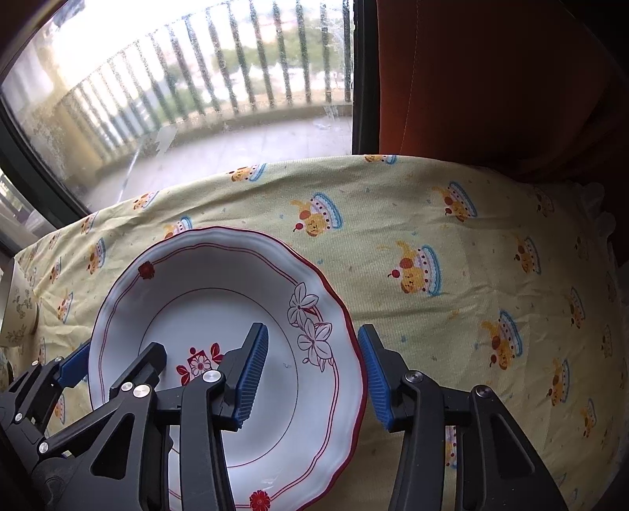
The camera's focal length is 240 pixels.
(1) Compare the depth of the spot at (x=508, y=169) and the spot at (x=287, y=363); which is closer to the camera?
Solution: The spot at (x=287, y=363) sits closer.
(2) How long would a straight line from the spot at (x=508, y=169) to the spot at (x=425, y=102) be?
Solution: Estimated: 10.9 cm.
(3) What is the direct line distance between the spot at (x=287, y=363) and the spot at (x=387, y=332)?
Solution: Best guess: 6.1 cm.
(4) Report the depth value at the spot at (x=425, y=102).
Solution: Estimated at 16.2 cm.
